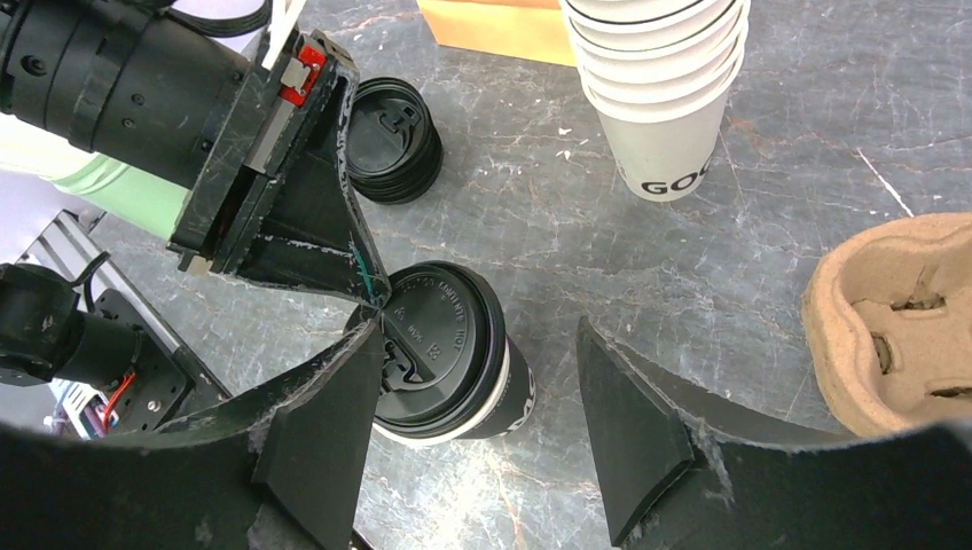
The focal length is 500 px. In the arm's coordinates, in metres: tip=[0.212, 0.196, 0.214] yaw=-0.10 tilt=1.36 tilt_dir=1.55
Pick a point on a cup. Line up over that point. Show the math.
Cup: pixel (441, 350)
Going straight down, the gripper lands at: (589, 431)
Error right in the picture: about -0.046 m
Error up in the picture: about 0.021 m
Picture right, in the arm's axes = (cos(yaw), sin(yaw)) = (cos(-0.10), sin(-0.10)) = (0.995, -0.100)
Picture up, in the arm's axes = (-sin(yaw), cos(yaw)) = (0.100, 0.995)
Move = error right * picture right + error up * picture up = -0.046 * (0.995, -0.100) + 0.021 * (0.100, 0.995) = (-0.044, 0.025) m
Target = tip + move = (0.212, 0.196) + (-0.044, 0.025) = (0.168, 0.221) m
Distance to move = sqrt((-0.044)^2 + 0.025^2) = 0.051 m
Lined up to begin with (within 0.02 m)? 0.051 >= 0.02, so no
